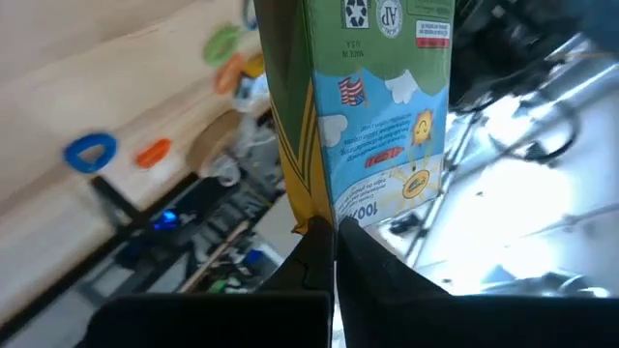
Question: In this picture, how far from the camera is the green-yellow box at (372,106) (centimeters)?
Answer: 10.4 cm

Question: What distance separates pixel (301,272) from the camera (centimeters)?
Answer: 6.6 cm

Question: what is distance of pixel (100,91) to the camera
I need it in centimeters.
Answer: 27.4 cm

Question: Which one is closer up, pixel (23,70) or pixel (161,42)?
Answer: pixel (23,70)

